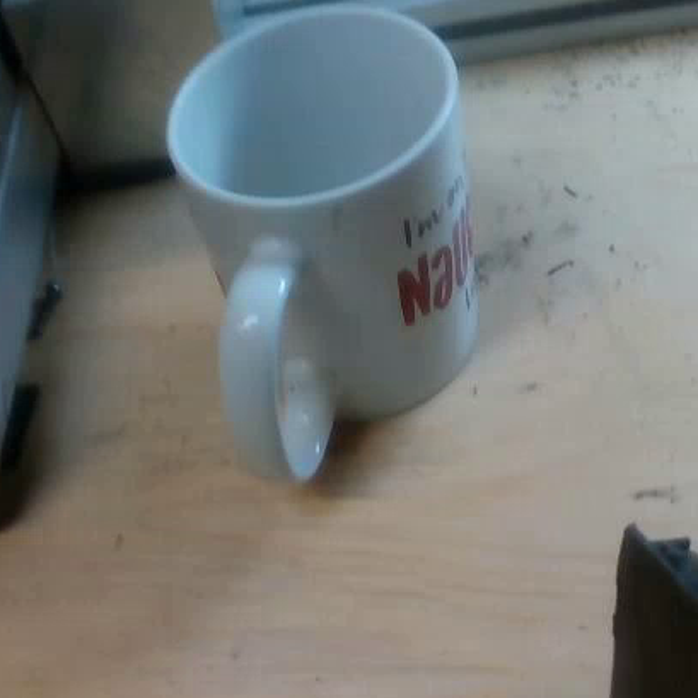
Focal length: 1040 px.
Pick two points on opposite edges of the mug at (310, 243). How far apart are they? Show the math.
Physical size ≈ 7.5 cm
Edges: (213, 265), (469, 208)
Size in pixels = √((469 - 213)² + (265 - 208)²) = 262 px
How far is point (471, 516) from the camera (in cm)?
31.1
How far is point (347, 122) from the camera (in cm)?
32.9
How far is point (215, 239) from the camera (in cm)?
29.1
